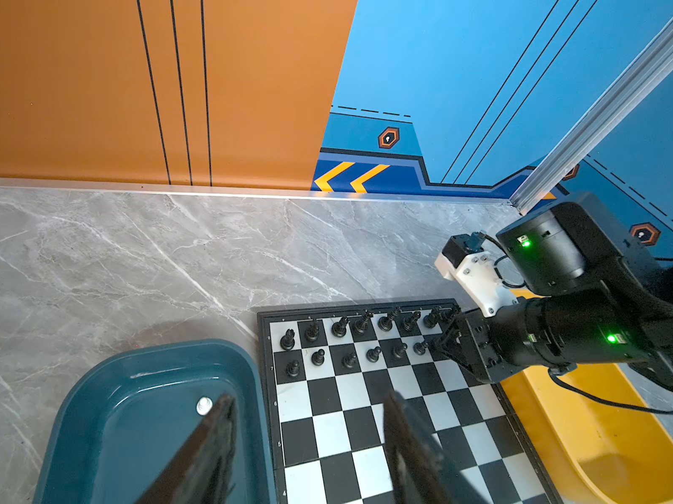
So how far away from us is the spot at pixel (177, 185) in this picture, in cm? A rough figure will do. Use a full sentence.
The spot at pixel (177, 185) lies at roughly 48 cm from the camera.
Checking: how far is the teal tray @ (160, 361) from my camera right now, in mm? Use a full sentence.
The teal tray @ (160, 361) is at a depth of 272 mm.
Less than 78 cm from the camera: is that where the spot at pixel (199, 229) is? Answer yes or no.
Yes.
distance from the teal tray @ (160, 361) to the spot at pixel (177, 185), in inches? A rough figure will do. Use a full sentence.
The segment joining the teal tray @ (160, 361) and the spot at pixel (177, 185) has a length of 12 in.
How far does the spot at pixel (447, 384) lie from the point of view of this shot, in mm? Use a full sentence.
The spot at pixel (447, 384) is at a depth of 384 mm.
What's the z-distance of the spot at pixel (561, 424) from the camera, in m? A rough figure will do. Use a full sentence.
The range from the camera to the spot at pixel (561, 424) is 0.42 m.
